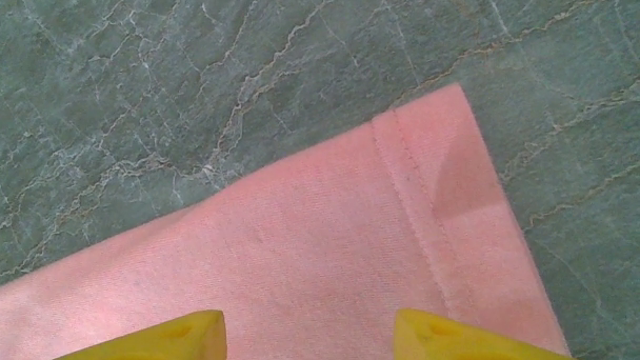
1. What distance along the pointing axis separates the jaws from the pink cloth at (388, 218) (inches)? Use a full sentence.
For the fingertips to be even with the pink cloth, the arm must advance 1.2 inches.
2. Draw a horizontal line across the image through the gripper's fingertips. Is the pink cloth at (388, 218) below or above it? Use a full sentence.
In the image, the pink cloth at (388, 218) is above the gripper's fingertips.
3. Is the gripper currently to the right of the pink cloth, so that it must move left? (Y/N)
N
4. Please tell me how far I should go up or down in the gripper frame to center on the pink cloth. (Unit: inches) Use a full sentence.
In the gripper's frame, the pink cloth sits relative to its pointing line, up or down, at 0.4 inches up.
